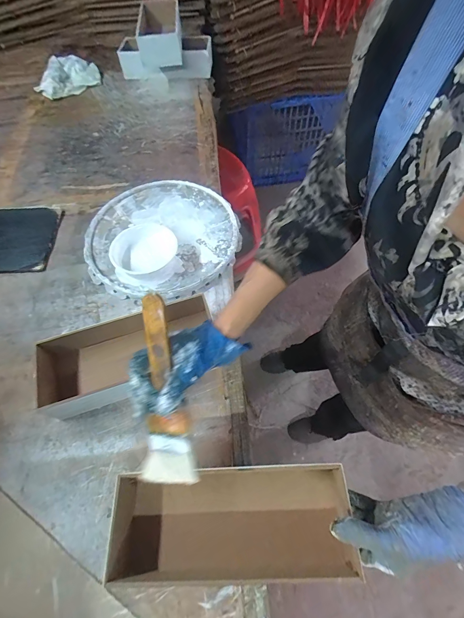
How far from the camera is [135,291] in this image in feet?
1.765

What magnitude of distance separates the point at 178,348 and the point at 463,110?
0.290 m

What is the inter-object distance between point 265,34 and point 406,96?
4.547ft

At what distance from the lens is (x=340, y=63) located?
1419mm

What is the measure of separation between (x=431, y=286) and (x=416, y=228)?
0.055m

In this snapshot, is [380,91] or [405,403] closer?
[380,91]

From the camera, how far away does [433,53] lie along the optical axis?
173 mm

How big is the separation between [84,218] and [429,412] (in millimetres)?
718

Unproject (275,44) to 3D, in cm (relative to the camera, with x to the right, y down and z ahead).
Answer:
(17.9, -108.7, 125.1)

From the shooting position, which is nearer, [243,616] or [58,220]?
[243,616]

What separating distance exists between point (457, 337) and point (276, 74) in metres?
1.573

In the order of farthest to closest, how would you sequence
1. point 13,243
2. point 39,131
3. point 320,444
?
point 320,444 → point 39,131 → point 13,243

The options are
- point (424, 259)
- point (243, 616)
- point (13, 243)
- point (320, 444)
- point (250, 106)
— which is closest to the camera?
point (424, 259)

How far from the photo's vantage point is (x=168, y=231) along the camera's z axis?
0.610 metres

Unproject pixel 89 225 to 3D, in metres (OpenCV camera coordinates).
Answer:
(-0.288, -0.170, 0.616)

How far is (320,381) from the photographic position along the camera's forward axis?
121.2cm

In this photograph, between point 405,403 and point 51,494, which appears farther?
point 405,403

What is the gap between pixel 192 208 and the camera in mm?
648

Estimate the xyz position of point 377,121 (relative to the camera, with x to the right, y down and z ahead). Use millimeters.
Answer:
(102, -131, 212)

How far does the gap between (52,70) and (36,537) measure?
3.814 feet

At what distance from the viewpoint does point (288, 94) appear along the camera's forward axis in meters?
1.440

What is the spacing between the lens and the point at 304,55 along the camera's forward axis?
1.343 meters

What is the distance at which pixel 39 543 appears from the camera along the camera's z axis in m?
0.379
